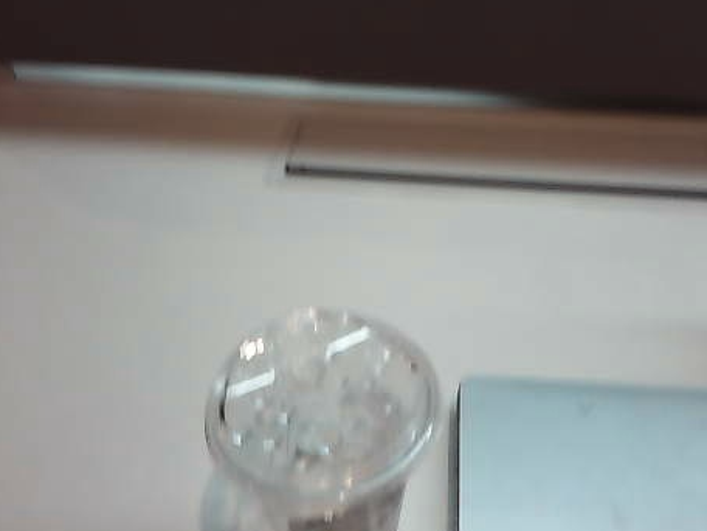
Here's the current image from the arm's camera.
If the coffee cup were nudged slightly rightward in the image, would it get farther sideways from the silver Dell laptop?
Answer:
no
If a flashlight at the silver Dell laptop were aimed straight at the coffee cup, which way across the photo would its beam point, left or right?
Answer:
left
